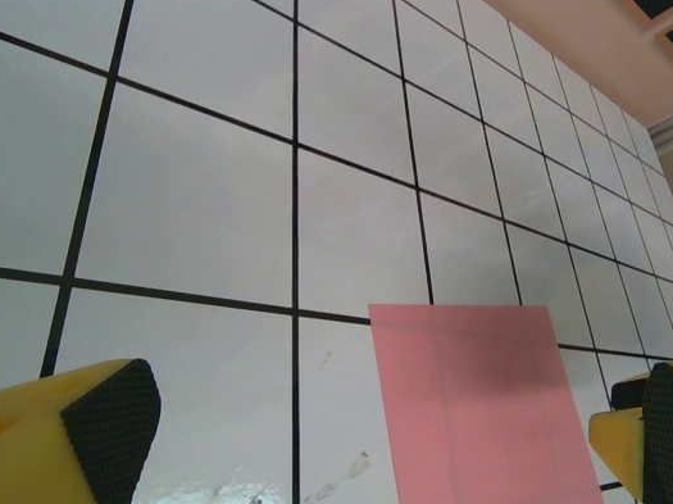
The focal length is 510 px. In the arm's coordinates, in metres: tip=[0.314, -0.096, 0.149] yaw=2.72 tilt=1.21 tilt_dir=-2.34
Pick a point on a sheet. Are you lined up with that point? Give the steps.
Sheet: at (480, 402)
Going straight down, the gripper lands at: (134, 462)
Gap right in the image ≈ 0.193 m
Gap up in the image ≈ 0.051 m
Image right, in the arm's axes = (cos(yaw), sin(yaw)) = (cos(2.72), sin(2.72)) = (-0.912, 0.409)
Image up, in the arm's axes = (-sin(yaw), cos(yaw)) = (-0.409, -0.912)
Move = gap right · image right + gap up · image up = 0.193 · (-0.912, 0.409) + 0.051 · (-0.409, -0.912) = (-0.197, 0.032) m
New position = tip + move = (0.314, -0.096) + (-0.197, 0.032) = (0.117, -0.064) m
Distance to move = √((-0.197)² + 0.032²) = 0.200 m
Lined up (within 0.02 m)? 0.200 ≥ 0.02, so no
